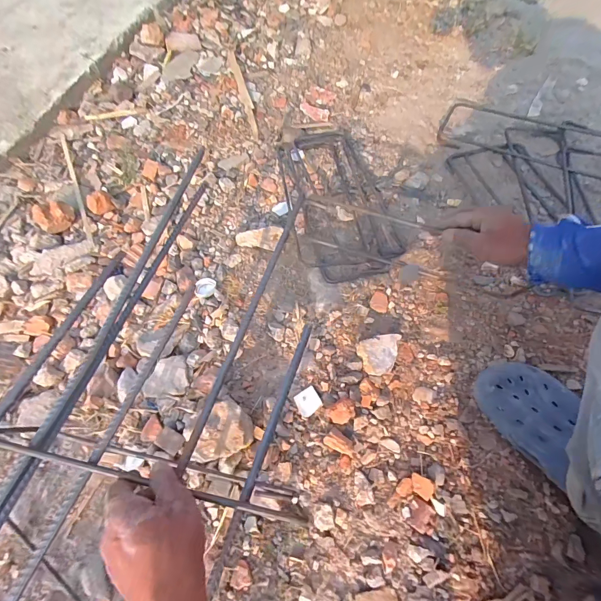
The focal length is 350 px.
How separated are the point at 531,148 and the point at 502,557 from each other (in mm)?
762

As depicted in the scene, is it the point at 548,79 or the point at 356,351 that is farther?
the point at 548,79

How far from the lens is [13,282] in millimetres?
637

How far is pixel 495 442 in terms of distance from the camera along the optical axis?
0.496 metres

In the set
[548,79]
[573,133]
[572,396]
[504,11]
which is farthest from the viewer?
[504,11]

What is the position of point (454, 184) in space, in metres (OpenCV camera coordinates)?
(0.319, -0.242, 0.731)

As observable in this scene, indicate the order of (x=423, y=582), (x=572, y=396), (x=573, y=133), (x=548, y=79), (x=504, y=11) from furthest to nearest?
1. (x=504, y=11)
2. (x=548, y=79)
3. (x=573, y=133)
4. (x=572, y=396)
5. (x=423, y=582)

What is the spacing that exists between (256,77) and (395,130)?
379mm

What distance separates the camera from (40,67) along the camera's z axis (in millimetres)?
840

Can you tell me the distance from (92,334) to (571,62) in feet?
4.095

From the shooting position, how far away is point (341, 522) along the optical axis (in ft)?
1.571

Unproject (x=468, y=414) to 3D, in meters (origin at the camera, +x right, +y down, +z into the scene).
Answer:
(0.244, 0.165, 0.518)

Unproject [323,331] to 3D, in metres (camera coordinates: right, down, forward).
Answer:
(0.039, 0.052, 0.591)

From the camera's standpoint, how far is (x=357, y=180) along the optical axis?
2.451 feet

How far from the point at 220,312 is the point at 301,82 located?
0.652 meters

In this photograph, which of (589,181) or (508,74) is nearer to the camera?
(589,181)

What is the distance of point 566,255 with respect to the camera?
38.7 cm

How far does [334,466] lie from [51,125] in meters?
0.929

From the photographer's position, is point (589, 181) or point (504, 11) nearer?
point (589, 181)

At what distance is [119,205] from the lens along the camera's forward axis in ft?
2.350

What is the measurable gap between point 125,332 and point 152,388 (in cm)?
11.8

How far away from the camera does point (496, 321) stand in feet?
1.923

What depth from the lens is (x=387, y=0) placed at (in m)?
1.128
